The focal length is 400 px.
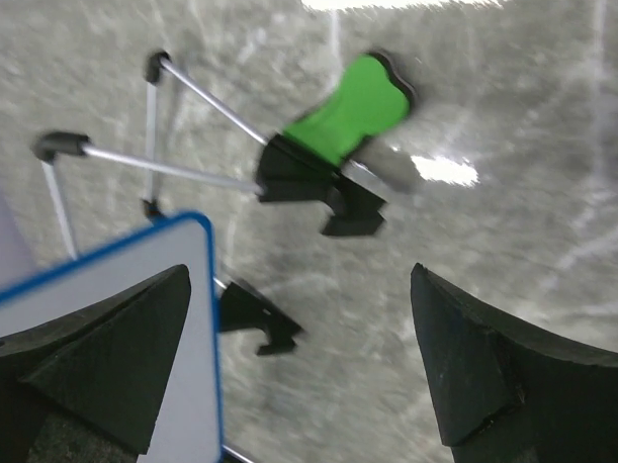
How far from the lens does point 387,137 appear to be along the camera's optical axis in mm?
207

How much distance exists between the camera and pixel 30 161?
0.42m

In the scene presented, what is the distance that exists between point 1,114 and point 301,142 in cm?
38.0

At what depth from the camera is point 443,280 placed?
0.12 m

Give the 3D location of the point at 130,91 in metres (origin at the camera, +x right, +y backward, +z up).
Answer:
(-0.132, -0.291, 0.104)

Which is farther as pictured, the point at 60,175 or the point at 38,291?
the point at 60,175

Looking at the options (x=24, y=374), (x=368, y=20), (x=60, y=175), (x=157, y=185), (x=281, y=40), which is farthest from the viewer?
(x=60, y=175)

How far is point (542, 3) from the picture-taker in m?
0.15

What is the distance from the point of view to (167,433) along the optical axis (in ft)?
0.99

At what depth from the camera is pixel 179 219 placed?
219 mm

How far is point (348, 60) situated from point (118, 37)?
6.92 inches

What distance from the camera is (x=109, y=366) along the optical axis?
9.2cm

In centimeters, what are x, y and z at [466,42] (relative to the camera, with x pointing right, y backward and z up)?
(6.8, -16.8, 8.1)

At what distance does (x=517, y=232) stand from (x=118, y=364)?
7.16 inches

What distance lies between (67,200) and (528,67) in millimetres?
437

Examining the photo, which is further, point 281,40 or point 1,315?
point 281,40

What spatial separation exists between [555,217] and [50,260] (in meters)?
0.57

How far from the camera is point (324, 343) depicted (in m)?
0.31

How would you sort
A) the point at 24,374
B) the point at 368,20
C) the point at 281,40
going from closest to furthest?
the point at 24,374
the point at 368,20
the point at 281,40

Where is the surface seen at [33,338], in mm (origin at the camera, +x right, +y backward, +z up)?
(-56, -81, -22)

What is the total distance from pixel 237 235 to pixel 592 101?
9.11 inches

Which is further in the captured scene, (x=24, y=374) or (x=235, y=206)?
(x=235, y=206)

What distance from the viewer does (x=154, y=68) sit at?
0.25 m
